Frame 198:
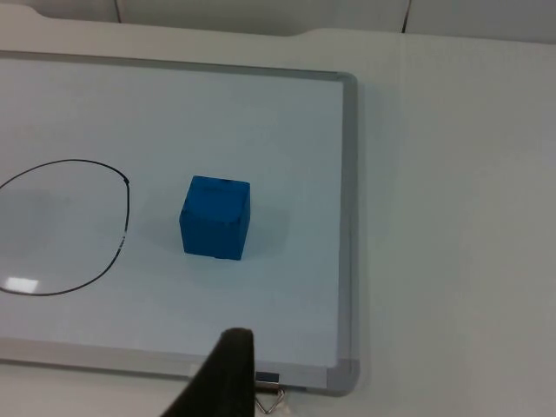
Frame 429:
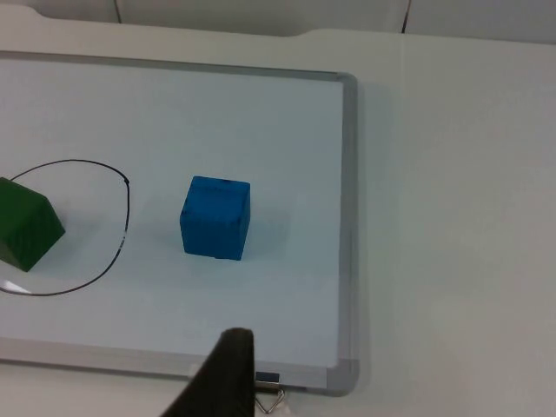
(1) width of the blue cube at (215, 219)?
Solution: 0.058 m
